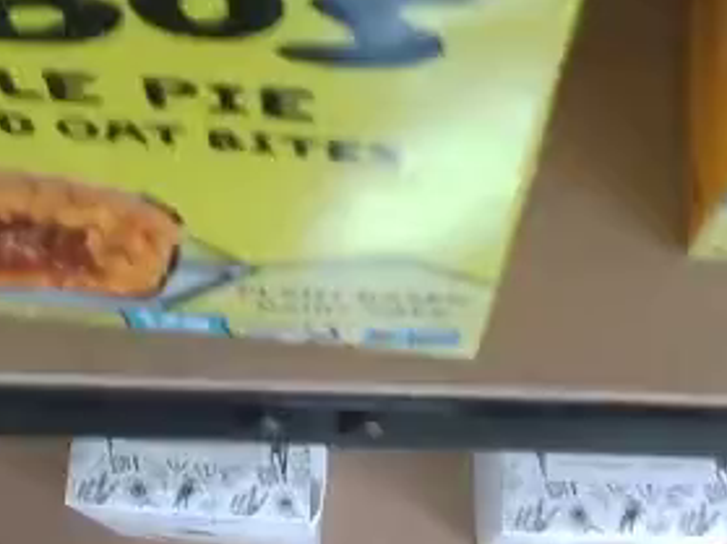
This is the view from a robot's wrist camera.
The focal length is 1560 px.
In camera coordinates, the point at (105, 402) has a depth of 31.7 cm.
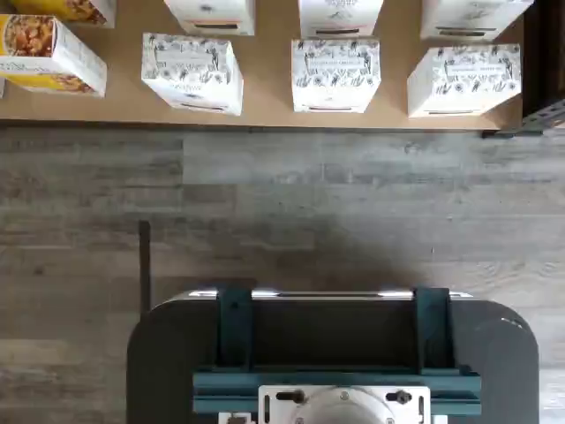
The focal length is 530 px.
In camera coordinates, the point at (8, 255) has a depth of 100.3 cm.
